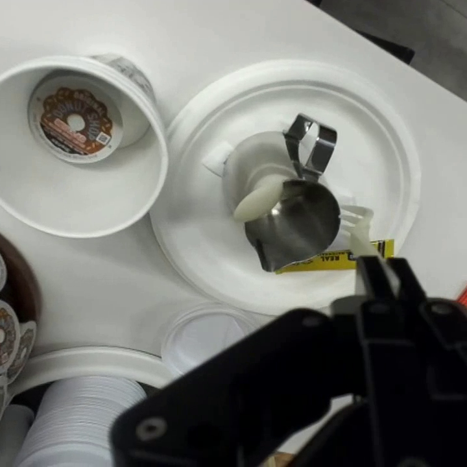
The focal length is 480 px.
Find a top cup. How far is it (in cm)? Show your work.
Pixel: (37, 189)
Opposite edges: (67, 56), (67, 237)
Span in the image = 237 - 56 = 181 px
Actual span ~ 9.1 cm
Depth = focal length * actual span / span in the image = 480 * 9.1 / 181 = 24.1 cm
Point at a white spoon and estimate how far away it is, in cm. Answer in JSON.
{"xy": [258, 202], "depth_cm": 27.0}
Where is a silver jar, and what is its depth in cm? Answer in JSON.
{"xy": [298, 224], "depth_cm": 31.7}
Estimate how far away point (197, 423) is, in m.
0.09
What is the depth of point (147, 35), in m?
0.33
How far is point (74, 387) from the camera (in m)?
0.40
